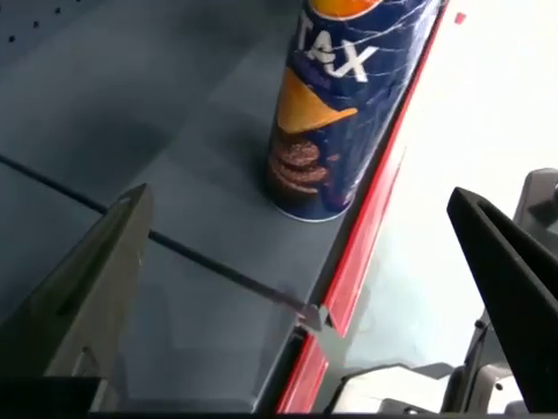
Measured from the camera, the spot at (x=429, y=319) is 113 cm away.
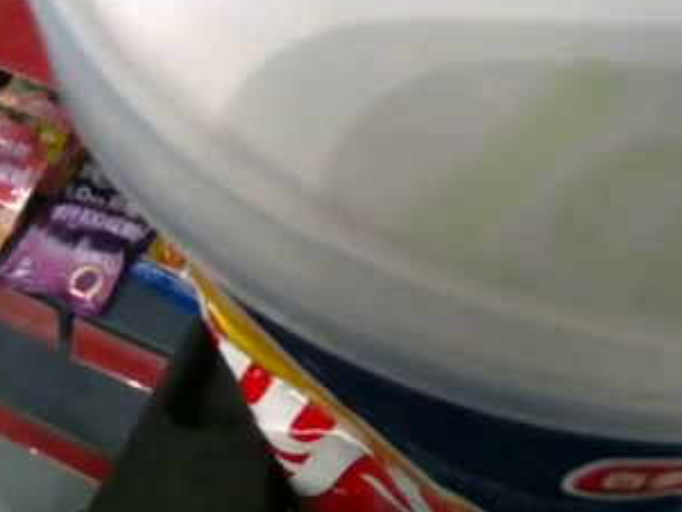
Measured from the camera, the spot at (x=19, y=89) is 79 cm away.
